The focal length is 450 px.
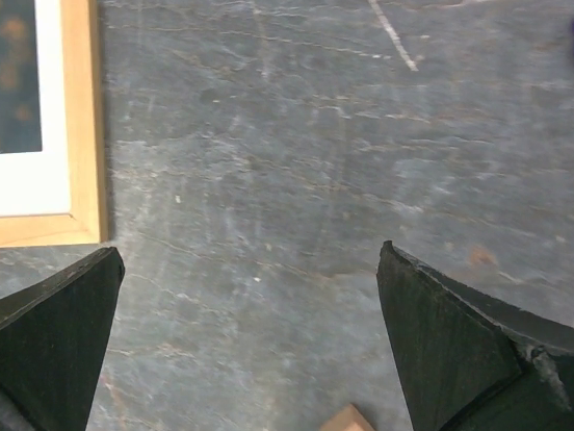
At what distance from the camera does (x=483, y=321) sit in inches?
3.43

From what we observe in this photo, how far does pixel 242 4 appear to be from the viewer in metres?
0.313

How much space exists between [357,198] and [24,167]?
24.0cm

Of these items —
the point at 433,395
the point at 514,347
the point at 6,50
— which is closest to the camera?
the point at 514,347

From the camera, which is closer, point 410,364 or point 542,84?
point 410,364

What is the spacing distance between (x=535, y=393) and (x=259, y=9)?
11.92 inches

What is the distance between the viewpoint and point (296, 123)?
0.315 m

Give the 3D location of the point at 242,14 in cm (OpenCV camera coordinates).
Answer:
(-3.1, -14.2, 31.3)

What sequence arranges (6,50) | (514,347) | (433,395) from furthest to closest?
(6,50) > (433,395) > (514,347)

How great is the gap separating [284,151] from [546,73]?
0.183 meters

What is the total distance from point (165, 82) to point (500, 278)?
0.269m

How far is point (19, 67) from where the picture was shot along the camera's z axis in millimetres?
309

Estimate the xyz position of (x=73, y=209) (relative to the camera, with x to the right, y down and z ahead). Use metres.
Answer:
(-0.154, -0.004, 0.312)

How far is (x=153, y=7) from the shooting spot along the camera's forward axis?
313mm

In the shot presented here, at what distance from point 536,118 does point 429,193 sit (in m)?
0.086

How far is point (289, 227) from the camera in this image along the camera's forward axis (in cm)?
31.7

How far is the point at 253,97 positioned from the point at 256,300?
143 mm

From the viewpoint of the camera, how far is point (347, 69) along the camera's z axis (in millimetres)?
313

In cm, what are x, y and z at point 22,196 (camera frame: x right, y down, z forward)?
(-19.3, -1.4, 31.2)

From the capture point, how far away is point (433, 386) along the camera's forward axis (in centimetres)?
10.6

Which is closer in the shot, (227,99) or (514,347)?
(514,347)

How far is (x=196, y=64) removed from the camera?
31.4 centimetres
